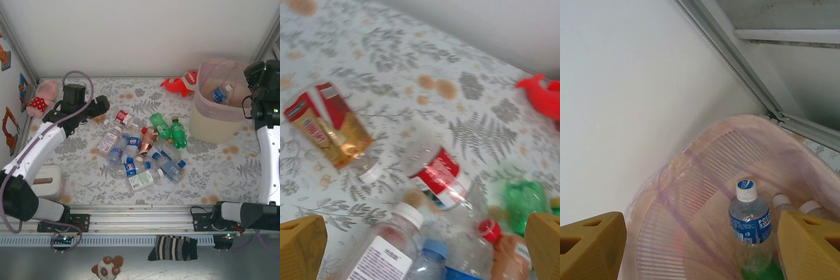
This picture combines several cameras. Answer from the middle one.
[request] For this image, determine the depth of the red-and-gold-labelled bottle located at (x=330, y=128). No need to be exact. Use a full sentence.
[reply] Judging by eye, the red-and-gold-labelled bottle located at (x=330, y=128) is 25 centimetres from the camera.
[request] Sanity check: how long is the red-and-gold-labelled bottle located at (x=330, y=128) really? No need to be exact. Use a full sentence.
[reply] Based on the photo, the length of the red-and-gold-labelled bottle located at (x=330, y=128) is estimated at 13 centimetres.
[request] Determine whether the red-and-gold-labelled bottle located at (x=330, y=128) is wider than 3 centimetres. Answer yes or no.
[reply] yes
